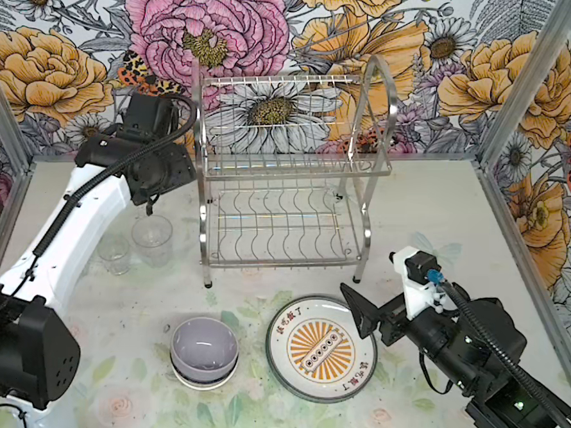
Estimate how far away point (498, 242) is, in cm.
110.2
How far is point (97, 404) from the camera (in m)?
0.852
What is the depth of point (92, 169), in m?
0.581
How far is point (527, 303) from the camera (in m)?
0.999
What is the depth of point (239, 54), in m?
1.065
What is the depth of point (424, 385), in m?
0.873
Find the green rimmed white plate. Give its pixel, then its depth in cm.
(354, 391), 83.7 cm
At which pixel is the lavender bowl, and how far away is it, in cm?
(204, 349), 86.6 cm
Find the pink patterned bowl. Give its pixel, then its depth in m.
(213, 385), 0.812 m
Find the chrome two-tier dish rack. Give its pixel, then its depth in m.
(296, 159), 1.297 m
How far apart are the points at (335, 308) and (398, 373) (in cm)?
15.9
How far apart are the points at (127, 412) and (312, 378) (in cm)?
32.9
